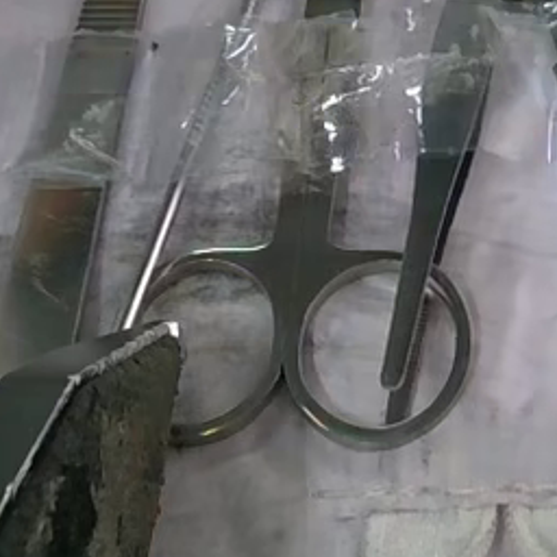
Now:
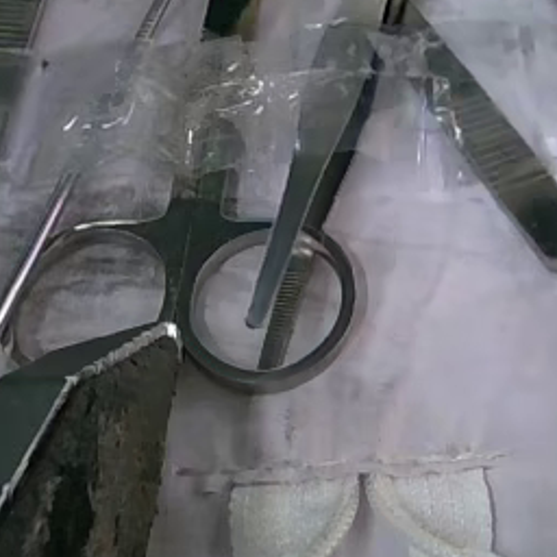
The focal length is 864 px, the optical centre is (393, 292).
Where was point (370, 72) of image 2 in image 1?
[496, 59]
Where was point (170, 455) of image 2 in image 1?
[305, 477]
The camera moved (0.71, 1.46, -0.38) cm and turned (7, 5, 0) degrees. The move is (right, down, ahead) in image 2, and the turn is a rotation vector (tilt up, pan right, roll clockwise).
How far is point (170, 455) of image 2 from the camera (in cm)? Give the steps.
In image 1: (305, 477)
Lens distortion: small
With the camera's turn undone = (305, 477) rotated by (-7, -5, 0) degrees = (223, 594)
Shift in y = 594 - 455 = 139 px
Pixels from centre = 594 - 292 = 302 px
Depth = (focal length * move down - pixels from centre * move ahead) / shift = (864 * 1.46 - 302 * (-0.38)) / 139 = (1261.44 - (-114.76)) / 139 = 1376.2 / 139 = 9.9 cm
